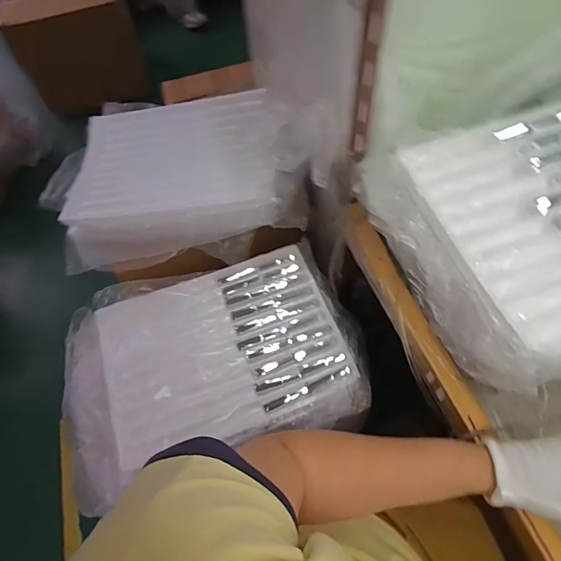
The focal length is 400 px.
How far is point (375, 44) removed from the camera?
426mm

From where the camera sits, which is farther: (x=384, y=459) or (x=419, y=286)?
(x=419, y=286)

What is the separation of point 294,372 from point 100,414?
0.35 meters

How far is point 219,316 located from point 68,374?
0.28 m

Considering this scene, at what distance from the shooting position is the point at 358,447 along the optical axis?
1.233 feet

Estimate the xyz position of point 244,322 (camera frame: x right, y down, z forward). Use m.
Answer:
(-0.067, 0.081, 0.759)

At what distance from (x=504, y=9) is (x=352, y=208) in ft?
0.99

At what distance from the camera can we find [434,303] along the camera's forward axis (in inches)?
18.19

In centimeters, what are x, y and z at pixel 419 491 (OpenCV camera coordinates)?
(12.8, 19.4, 36.7)

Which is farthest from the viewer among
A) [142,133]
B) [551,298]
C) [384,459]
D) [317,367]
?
[142,133]

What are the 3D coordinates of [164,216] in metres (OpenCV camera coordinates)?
(-0.222, -0.123, 0.768)

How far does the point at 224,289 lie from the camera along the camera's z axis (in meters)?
0.80

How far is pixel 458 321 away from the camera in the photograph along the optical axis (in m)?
0.45

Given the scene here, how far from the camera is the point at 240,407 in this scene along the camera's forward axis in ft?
2.21

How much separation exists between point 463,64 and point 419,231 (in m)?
0.26

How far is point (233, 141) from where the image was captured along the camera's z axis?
3.220ft

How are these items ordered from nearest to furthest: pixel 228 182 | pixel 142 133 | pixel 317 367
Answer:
pixel 317 367
pixel 142 133
pixel 228 182

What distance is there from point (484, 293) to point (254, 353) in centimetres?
40.7

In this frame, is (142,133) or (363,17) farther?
(142,133)

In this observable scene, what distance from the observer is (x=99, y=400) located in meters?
0.70

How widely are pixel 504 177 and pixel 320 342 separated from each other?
386mm

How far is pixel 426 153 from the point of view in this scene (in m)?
0.53
